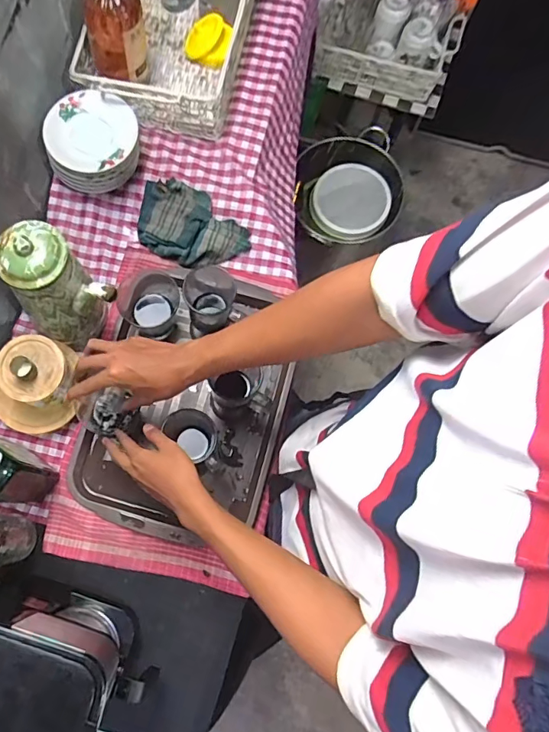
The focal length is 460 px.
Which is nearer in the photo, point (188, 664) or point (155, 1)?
point (188, 664)

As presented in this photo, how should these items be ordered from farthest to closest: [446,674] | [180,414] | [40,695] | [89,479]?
[89,479]
[180,414]
[40,695]
[446,674]

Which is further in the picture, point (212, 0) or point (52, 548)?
point (212, 0)

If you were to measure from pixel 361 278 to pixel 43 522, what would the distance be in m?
0.600

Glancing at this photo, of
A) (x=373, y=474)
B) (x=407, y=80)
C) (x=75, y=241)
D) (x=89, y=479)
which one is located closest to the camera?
(x=373, y=474)

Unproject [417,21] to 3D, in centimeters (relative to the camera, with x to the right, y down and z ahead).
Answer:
(33.7, -86.2, 140.4)

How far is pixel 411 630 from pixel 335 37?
1478 millimetres

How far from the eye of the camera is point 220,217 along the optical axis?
0.842 metres

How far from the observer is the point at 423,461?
0.318m

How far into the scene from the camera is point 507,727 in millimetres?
221

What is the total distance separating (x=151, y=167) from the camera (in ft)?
2.786

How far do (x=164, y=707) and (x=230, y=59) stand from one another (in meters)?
1.044

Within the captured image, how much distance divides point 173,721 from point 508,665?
1.931 feet

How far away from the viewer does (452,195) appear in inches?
76.32

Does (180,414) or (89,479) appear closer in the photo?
(180,414)

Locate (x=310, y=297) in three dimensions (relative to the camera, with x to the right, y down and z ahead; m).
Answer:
(0.026, -0.056, 0.440)

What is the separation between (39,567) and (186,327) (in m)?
0.461

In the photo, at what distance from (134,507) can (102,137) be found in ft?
1.991

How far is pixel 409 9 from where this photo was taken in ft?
4.558

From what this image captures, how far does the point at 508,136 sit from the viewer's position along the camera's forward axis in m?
1.985

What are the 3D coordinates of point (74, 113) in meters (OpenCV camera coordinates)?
(-0.339, -0.404, 0.781)

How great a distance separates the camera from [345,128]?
6.109ft

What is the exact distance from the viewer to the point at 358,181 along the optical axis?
147.6 cm
